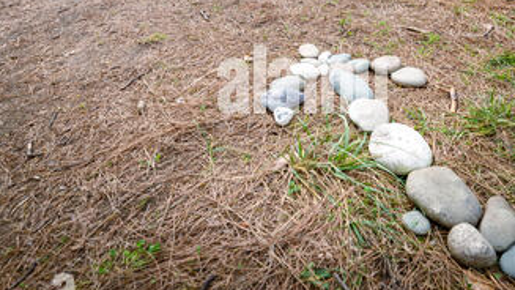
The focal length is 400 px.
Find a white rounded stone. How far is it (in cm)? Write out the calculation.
Position in the image: (399, 148)
Opposite edges: (372, 136), (432, 161)
Span in pixels = √((432 - 372)² + (161 - 136)²) = 65 px
Real span ≈ 17.0 cm
Distance = focal length · real span / span in pixels = 400 · 17.0 / 65 = 104.6 cm
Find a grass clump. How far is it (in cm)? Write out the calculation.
Position in the image: (490, 117)
Opposite edges: (463, 123), (512, 112)
Span in pixels = √((512 - 463)² + (123 - 112)²) = 50 px
Real span ≈ 14.4 cm
Distance = focal length · real span / span in pixels = 400 · 14.4 / 50 = 115.2 cm
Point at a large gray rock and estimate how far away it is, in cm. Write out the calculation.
Position in the image: (443, 196)
Opposite edges: (408, 175), (479, 219)
Span in pixels = √((479 - 408)² + (219 - 175)²) = 84 px
Real span ≈ 19.4 cm
Distance = focal length · real span / span in pixels = 400 · 19.4 / 84 = 92.4 cm
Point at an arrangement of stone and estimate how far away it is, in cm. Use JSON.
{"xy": [416, 164], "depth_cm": 102.8}
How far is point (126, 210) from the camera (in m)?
0.99
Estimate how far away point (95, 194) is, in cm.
102.0
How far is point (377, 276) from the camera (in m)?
0.86
